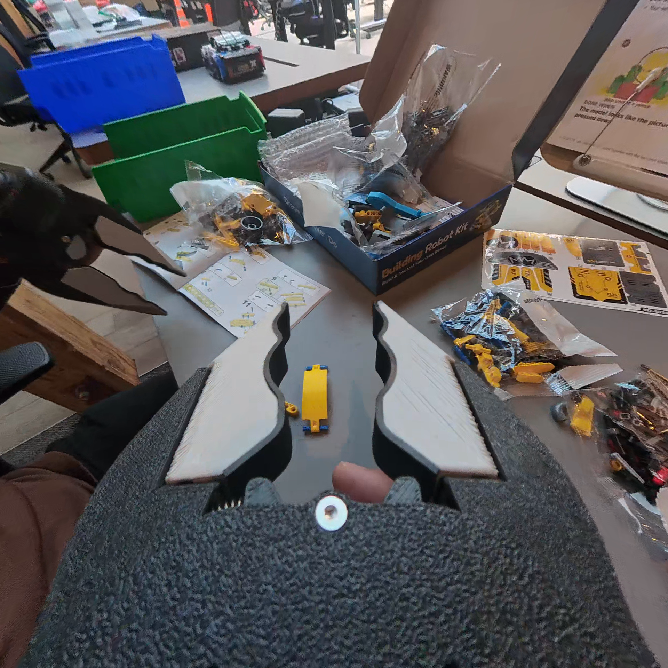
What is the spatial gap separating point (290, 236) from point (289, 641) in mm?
430

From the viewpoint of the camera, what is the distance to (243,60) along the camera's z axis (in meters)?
0.71

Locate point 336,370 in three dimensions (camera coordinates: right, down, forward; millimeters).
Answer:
(3, 39, 301)

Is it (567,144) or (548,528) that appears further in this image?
(567,144)

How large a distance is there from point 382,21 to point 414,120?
538.9 centimetres

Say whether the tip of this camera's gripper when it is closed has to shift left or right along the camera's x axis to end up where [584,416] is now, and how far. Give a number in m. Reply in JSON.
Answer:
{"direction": "right", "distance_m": 0.219}

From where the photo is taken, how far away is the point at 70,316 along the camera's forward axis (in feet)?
3.02

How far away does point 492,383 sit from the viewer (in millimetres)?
257

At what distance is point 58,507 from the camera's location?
0.880ft

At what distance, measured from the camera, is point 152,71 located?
605mm

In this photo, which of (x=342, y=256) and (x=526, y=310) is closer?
(x=526, y=310)

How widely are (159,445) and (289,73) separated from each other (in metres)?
0.98

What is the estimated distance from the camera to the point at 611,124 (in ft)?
1.10

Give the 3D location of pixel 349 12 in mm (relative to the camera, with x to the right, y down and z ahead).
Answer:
(186, -3945, 3438)

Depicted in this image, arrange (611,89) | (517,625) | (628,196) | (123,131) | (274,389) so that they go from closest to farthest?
(517,625) → (274,389) → (611,89) → (628,196) → (123,131)

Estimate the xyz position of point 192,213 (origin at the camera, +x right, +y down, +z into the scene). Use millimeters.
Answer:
(-205, -174, 407)

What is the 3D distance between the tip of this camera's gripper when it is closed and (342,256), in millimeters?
244

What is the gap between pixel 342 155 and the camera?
51.6 cm

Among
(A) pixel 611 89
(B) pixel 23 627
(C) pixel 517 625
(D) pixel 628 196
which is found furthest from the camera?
(D) pixel 628 196

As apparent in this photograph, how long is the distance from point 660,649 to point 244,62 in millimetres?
1125

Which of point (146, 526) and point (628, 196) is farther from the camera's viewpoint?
point (628, 196)

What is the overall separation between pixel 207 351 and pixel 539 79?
51.7cm

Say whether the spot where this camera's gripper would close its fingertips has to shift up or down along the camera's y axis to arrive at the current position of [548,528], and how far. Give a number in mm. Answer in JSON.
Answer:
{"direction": "down", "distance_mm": 51}

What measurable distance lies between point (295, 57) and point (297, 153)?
64.9 cm

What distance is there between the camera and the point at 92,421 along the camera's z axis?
1.344 ft

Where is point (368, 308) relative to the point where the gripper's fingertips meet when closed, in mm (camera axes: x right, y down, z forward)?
(44, -17, 193)

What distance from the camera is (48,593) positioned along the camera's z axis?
21.8cm
